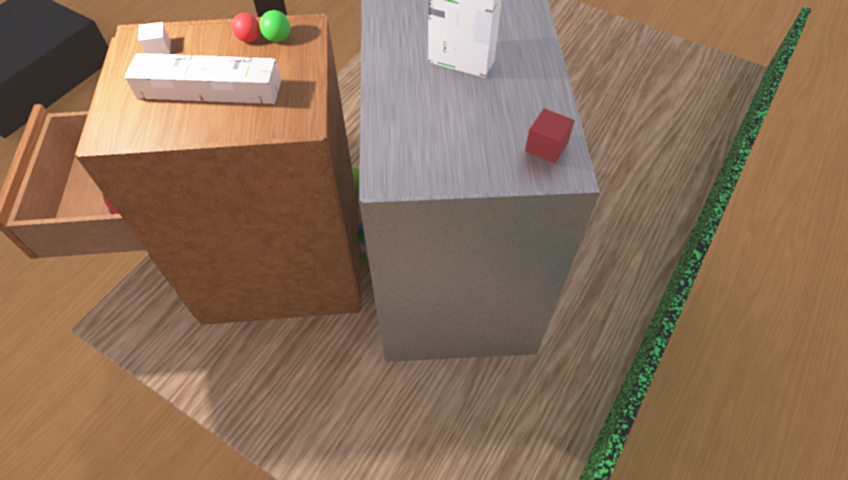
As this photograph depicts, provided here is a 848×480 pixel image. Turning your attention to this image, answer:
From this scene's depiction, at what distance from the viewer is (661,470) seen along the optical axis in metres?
1.898

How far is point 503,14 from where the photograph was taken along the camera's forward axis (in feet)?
2.981

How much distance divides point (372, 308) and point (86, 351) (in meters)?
1.477

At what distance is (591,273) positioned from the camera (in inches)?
48.50

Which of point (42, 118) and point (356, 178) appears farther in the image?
point (356, 178)

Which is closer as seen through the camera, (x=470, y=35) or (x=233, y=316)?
(x=470, y=35)

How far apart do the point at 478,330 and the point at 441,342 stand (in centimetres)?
7.7

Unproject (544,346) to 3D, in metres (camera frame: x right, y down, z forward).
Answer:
(0.231, 0.204, 1.143)

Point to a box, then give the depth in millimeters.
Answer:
(204, 78), 781 millimeters

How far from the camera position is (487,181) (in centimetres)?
72.9

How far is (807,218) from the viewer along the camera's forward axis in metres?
2.437

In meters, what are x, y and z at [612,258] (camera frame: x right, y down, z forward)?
(0.396, 0.039, 1.252)

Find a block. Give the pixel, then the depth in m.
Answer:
[154, 39], 0.840 m

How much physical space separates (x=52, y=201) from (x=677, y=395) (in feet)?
6.258

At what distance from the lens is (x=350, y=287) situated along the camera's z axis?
109.8 centimetres

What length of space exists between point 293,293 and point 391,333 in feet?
0.687

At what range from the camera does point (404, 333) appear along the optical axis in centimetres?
102.6

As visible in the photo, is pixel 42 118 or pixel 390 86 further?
pixel 42 118

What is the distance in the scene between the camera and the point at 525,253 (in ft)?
2.711
